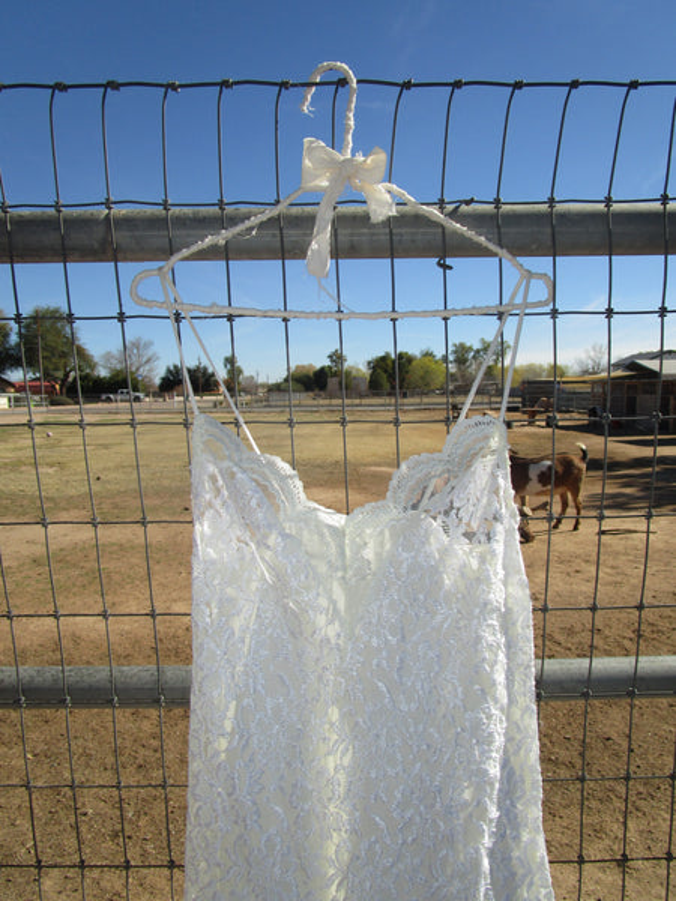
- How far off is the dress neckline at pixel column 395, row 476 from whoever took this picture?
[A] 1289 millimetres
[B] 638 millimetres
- B
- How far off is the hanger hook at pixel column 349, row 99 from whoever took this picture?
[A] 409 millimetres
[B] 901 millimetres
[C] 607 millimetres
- C
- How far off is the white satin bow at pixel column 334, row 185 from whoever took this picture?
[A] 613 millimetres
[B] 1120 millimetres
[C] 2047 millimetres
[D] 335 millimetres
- A
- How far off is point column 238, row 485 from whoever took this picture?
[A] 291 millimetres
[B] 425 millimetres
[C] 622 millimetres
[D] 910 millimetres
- C
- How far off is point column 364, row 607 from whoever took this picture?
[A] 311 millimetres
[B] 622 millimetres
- B
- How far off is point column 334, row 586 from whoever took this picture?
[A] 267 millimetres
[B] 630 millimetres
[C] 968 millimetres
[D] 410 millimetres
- B
